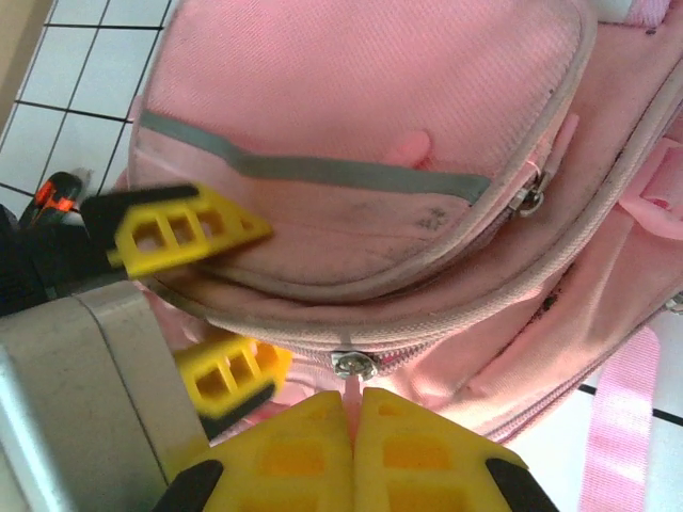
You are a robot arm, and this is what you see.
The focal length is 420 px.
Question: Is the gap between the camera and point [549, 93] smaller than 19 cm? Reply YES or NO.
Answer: YES

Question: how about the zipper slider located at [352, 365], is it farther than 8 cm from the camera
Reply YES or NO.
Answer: YES

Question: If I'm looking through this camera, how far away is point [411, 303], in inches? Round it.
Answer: 5 in

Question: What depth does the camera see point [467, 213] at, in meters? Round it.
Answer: 0.12 m

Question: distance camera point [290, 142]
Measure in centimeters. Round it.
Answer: 18 cm

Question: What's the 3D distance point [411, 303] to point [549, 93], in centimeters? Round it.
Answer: 8 cm

